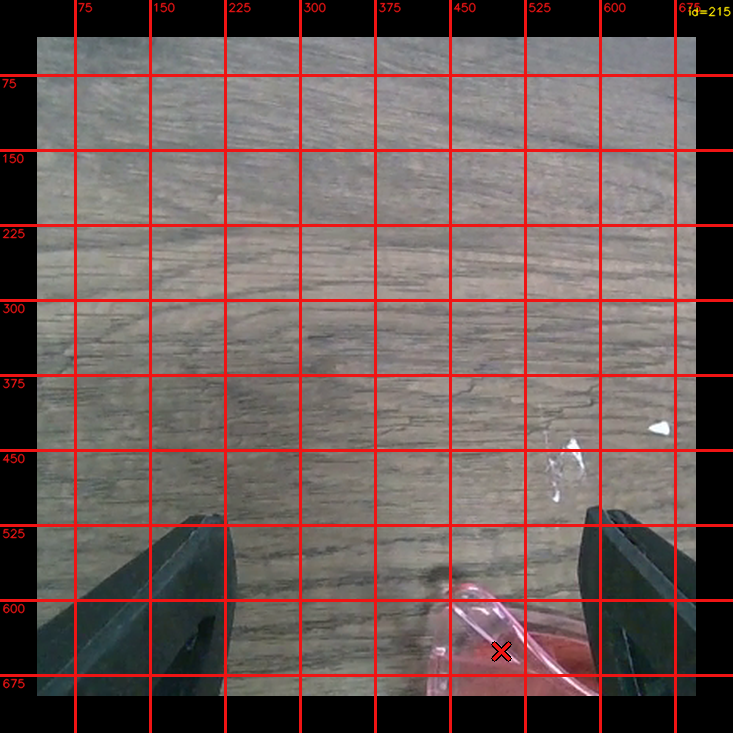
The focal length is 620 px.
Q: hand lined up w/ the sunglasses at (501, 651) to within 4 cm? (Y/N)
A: N
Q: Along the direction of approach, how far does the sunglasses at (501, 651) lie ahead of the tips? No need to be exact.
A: 5 cm
